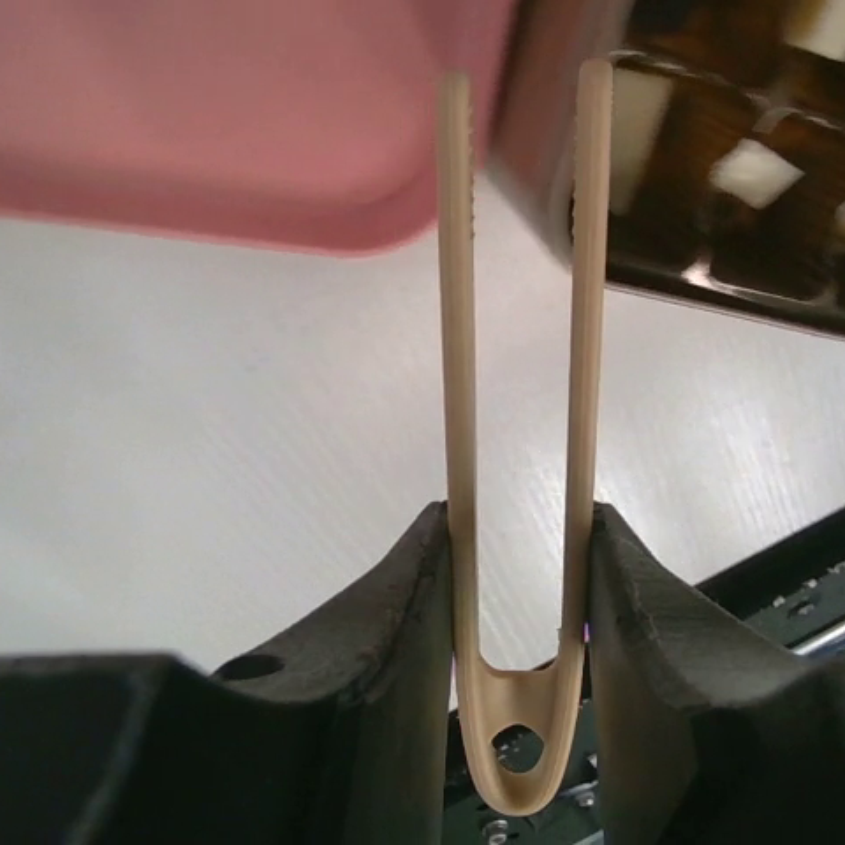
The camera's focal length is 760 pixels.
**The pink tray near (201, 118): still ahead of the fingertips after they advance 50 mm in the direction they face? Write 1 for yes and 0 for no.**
1

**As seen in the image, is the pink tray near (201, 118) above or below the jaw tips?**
Above.

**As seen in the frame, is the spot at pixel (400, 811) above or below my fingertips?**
Below.

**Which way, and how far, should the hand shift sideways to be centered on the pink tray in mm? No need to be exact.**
77 mm to the left.

